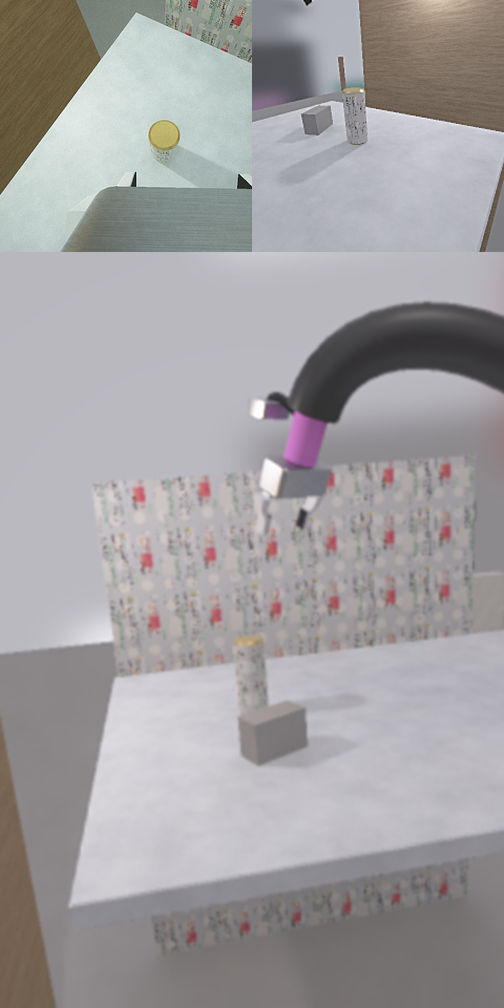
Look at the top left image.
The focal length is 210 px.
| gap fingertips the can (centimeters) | 19.9 |
